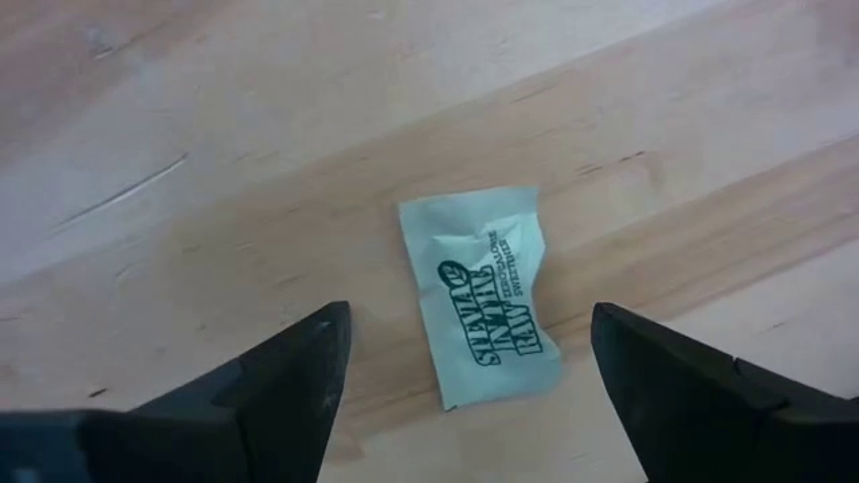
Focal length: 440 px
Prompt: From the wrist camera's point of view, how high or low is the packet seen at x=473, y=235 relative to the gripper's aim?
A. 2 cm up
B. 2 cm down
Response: A.

